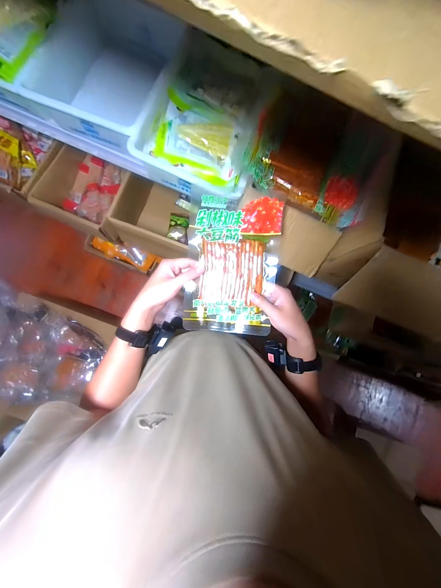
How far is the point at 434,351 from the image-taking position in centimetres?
96.0

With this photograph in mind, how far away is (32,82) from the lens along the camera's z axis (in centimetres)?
49.7

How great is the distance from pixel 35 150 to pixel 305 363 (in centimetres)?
118.8

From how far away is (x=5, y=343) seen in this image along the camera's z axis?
96.4 centimetres

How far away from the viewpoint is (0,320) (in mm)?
992

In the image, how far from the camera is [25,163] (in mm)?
834

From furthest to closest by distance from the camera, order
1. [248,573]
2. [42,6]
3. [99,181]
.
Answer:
[99,181] > [42,6] > [248,573]

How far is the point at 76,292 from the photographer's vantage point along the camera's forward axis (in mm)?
1445

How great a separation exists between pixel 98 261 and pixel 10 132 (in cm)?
77.9

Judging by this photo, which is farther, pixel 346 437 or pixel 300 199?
pixel 346 437

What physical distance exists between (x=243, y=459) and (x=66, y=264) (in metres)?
1.748

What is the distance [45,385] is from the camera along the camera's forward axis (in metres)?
1.047

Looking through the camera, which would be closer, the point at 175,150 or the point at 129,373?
the point at 129,373

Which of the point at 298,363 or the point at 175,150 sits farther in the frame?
the point at 175,150

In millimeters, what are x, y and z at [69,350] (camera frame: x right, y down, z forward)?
(-748, 279, 1087)

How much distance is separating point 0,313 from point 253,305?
1218 millimetres

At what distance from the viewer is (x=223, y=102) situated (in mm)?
557

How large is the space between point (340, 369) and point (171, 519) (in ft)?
5.819

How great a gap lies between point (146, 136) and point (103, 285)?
1191 mm

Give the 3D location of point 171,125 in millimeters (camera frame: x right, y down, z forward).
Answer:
(-125, -423, 551)

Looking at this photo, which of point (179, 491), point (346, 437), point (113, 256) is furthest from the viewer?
point (346, 437)

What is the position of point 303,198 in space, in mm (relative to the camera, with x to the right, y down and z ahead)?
(183, -209, 481)

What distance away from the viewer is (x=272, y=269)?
429mm
